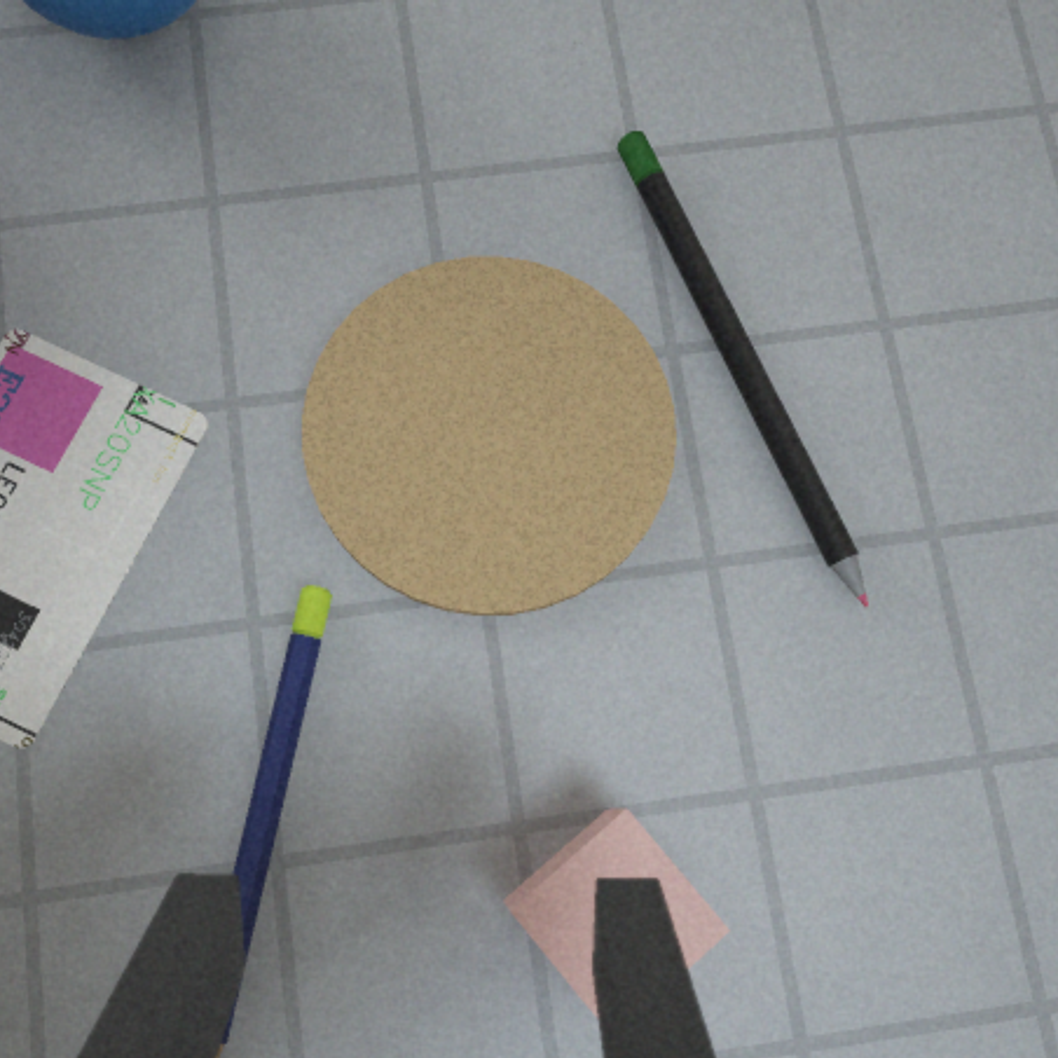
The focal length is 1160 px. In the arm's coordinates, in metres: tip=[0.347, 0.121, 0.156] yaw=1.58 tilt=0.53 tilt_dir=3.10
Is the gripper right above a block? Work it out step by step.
Block: at (569, 897)
Where the gripper would land: (429, 888)
Offset right in the image ≈ 0.028 m
Offset up in the image ≈ 0.001 m
Image right, in the arm's axes = (cos(yaw), sin(yaw)) = (cos(1.58), sin(1.58)) = (-0.009, 1.000)
Image up, in the arm's axes = (-sin(yaw), cos(yaw)) = (-1.000, -0.009)
Move = offset right * image right + offset up * image up = 0.028 * (-0.009, 1.000) + 0.001 * (-1.000, -0.009) = (-0.001, 0.028) m
Goal = tip + move = (0.347, 0.121) + (-0.001, 0.028) = (0.346, 0.149) m
Length of the move = sqrt((-0.001)^2 + 0.028^2) = 0.028 m
Lined up (within 0.02 m)? 0.028 >= 0.02, so no
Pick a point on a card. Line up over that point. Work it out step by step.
Card: at (15, 537)
Where the gripper would land: (429, 888)
Offset right in the image ≈ -0.096 m
Offset up in the image ≈ 0.077 m
Image right, in the arm's axes = (cos(yaw), sin(yaw)) = (cos(1.58), sin(1.58)) = (-0.009, 1.000)
Image up, in the arm's axes = (-sin(yaw), cos(yaw)) = (-1.000, -0.009)
Move = offset right * image right + offset up * image up = -0.096 * (-0.009, 1.000) + 0.077 * (-1.000, -0.009) = (-0.076, -0.097) m
Goal = tip + move = (0.347, 0.121) + (-0.076, -0.097) = (0.271, 0.024) m
Length of the move = sqrt((-0.076)^2 + (-0.097)^2) = 0.123 m
Lined up already (within 0.02 m)? 0.123 >= 0.02, so no
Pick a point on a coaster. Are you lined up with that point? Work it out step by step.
Coaster: at (488, 436)
Where the gripper would land: (429, 888)
Offset right in the image ≈ 0.012 m
Offset up in the image ≈ 0.103 m
Image right, in the arm's axes = (cos(yaw), sin(yaw)) = (cos(1.58), sin(1.58)) = (-0.009, 1.000)
Image up, in the arm's axes = (-sin(yaw), cos(yaw)) = (-1.000, -0.009)
Move = offset right * image right + offset up * image up = 0.012 * (-0.009, 1.000) + 0.103 * (-1.000, -0.009) = (-0.103, 0.011) m
Goal = tip + move = (0.347, 0.121) + (-0.103, 0.011) = (0.244, 0.132) m
Length of the move = sqrt((-0.103)^2 + 0.011^2) = 0.104 m
Lined up (within 0.02 m)? 0.104 >= 0.02, so no
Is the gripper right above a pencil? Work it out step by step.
Pencil: at (277, 759)
Where the gripper would land: (429, 888)
Offset right in the image ≈ -0.033 m
Offset up in the image ≈ 0.027 m
Image right, in the arm's axes = (cos(yaw), sin(yaw)) = (cos(1.58), sin(1.58)) = (-0.009, 1.000)
Image up, in the arm's axes = (-sin(yaw), cos(yaw)) = (-1.000, -0.009)
Move = offset right * image right + offset up * image up = -0.033 * (-0.009, 1.000) + 0.027 * (-1.000, -0.009) = (-0.027, -0.033) m
Goal = tip + move = (0.347, 0.121) + (-0.027, -0.033) = (0.320, 0.088) m
Length of the move = sqrt((-0.027)^2 + (-0.033)^2) = 0.043 m
Lined up (within 0.02 m)? 0.043 >= 0.02, so no
